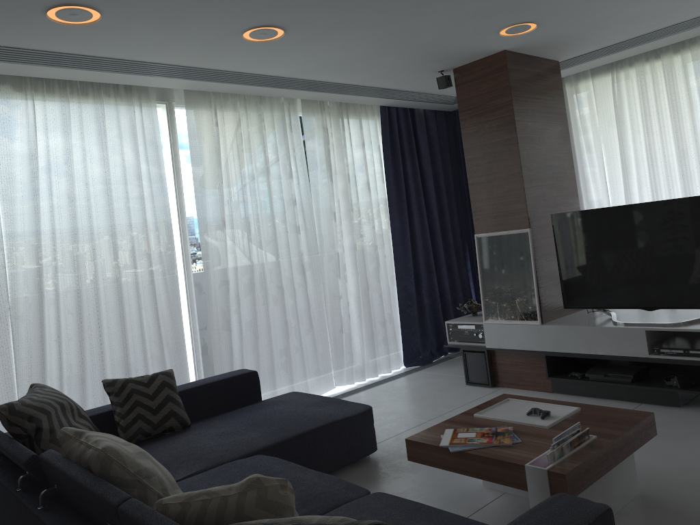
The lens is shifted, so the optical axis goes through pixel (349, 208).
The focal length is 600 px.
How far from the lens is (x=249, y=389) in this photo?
13.0 ft

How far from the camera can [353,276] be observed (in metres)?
5.48

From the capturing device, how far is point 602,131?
5.53m

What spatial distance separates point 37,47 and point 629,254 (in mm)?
3878

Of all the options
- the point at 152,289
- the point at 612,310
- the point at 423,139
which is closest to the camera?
the point at 152,289

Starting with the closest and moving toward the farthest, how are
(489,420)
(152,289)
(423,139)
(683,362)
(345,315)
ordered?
(489,420) < (683,362) < (152,289) < (345,315) < (423,139)

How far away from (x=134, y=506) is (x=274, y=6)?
95.4 inches

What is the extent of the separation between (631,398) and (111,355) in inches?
137

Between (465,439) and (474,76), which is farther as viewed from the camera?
(474,76)

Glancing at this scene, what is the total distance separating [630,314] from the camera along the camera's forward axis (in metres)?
4.34

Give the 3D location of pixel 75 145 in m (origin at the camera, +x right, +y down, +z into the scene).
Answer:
(-1.86, -0.42, 4.08)

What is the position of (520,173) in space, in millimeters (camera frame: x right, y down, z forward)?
(1265, -257, 4478)

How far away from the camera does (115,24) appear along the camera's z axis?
317 centimetres

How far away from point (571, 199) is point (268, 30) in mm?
2826

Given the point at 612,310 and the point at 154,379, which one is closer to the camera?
the point at 154,379

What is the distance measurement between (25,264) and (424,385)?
315 cm

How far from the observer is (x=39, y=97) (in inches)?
156

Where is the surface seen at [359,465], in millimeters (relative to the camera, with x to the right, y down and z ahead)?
(57, 1466, 3449)

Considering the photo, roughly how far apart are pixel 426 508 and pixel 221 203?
2983mm

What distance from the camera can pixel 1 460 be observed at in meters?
2.89

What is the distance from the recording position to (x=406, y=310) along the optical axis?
5.87m

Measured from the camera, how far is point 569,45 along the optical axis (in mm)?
4616

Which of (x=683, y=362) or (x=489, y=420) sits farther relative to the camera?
(x=683, y=362)
